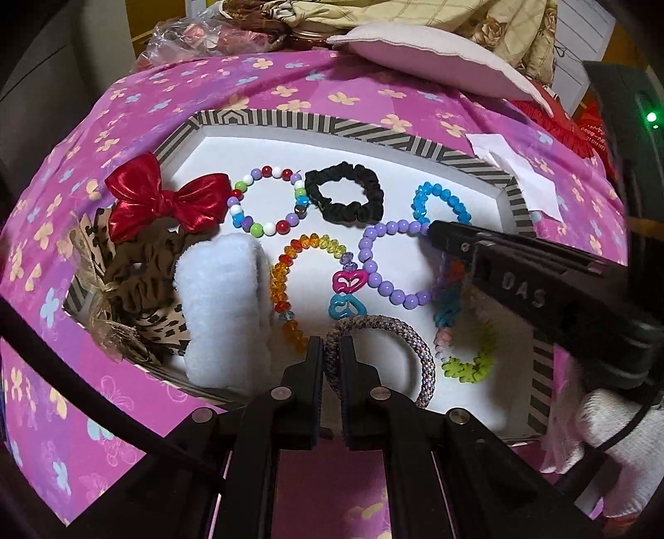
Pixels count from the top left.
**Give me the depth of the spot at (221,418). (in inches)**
2.7 in

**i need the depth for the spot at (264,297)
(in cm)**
13.9 cm

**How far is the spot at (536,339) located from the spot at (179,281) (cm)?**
22.6 cm

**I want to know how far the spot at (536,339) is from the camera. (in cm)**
13.2 cm

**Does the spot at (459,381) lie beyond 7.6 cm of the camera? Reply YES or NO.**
YES

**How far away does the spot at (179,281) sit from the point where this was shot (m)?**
0.117 m

